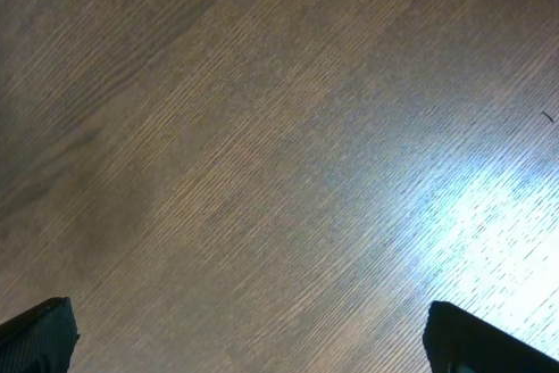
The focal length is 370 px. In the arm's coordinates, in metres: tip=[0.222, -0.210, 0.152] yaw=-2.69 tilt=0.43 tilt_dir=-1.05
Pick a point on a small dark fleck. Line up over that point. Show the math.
Small dark fleck: at (548, 116)
Spot straight below the gripper: (254, 232)
Gap right in the picture ≈ 0.197 m
Gap up in the picture ≈ 0.081 m
Picture right, in the arm's axes = (cos(yaw), sin(yaw)) = (cos(-2.69), sin(-2.69)) = (-0.900, -0.436)
Picture up, in the arm's axes = (-sin(yaw), cos(yaw)) = (0.436, -0.900)
Move = gap right * picture right + gap up * picture up = 0.197 * (-0.900, -0.436) + 0.081 * (0.436, -0.900) = (-0.142, -0.159) m
Goal = tip + move = (0.222, -0.210) + (-0.142, -0.159) = (0.080, -0.369) m
Length of the move = sqrt((-0.142)^2 + (-0.159)^2) = 0.213 m
Already lined up (within 0.02 m)? 0.213 >= 0.02, so no
